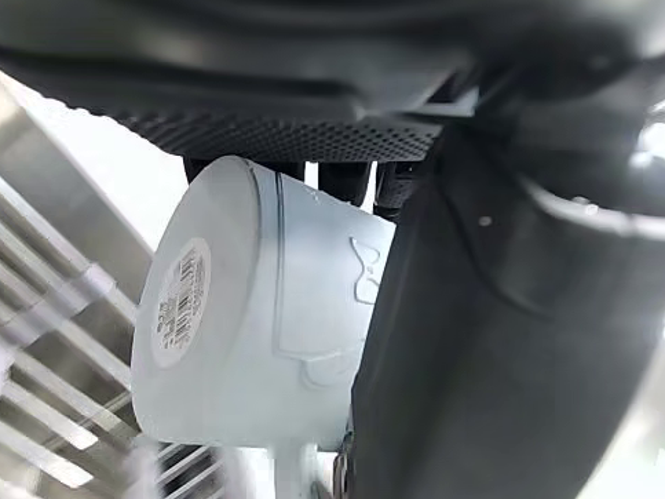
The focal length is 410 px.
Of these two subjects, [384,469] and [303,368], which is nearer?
[384,469]

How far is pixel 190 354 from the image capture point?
0.091m

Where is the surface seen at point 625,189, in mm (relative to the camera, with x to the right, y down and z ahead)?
(34, -7, 51)

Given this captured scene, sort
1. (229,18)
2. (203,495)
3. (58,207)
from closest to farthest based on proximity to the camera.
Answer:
(229,18)
(203,495)
(58,207)

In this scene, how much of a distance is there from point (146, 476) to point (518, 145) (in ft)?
1.039

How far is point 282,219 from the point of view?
87 millimetres

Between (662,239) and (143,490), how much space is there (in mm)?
315

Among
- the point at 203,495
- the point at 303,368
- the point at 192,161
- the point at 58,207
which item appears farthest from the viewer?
the point at 58,207

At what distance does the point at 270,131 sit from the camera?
0.266 ft

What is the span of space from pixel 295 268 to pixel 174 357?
4.0 centimetres

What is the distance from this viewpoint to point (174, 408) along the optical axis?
0.300ft

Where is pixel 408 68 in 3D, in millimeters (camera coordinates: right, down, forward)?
(9, -20, 49)

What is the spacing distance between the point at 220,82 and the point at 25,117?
321 millimetres

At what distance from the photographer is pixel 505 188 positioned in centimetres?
5.0

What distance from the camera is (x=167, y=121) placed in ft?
0.235

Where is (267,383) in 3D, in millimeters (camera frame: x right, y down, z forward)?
(-14, 28, 84)

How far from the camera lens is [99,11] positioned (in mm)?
44

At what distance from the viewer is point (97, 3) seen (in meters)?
0.043

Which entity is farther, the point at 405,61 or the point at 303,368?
the point at 303,368

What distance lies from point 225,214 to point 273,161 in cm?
2.0

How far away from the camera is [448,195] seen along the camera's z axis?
2.14 inches

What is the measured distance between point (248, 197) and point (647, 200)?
0.066 metres

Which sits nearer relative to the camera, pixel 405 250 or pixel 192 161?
pixel 405 250
